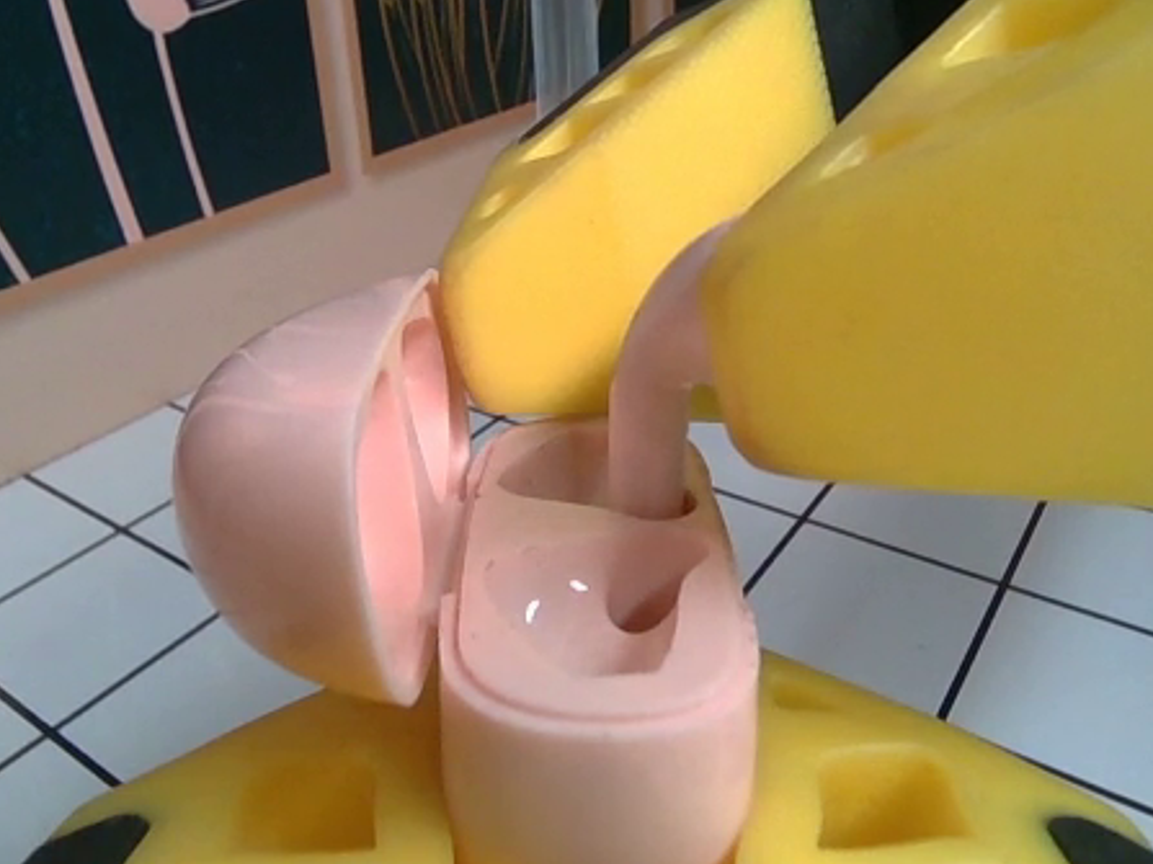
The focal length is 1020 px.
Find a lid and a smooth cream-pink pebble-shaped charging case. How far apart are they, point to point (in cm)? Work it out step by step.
Lid: pixel (323, 444), depth ~ 6.7 cm
Smooth cream-pink pebble-shaped charging case: pixel (341, 537), depth ~ 6.7 cm
Gap across the image ~ 0.6 cm
Depth gap = 6.7 - 6.7 = 0.0 cm
Total distance = sqrt(gap across the image**2 + depth gap**2) = sqrt(0.6**2 + 0.0**2) = 0.6 cm
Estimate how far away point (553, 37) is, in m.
0.907
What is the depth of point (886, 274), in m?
0.060
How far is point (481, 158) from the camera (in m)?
0.880
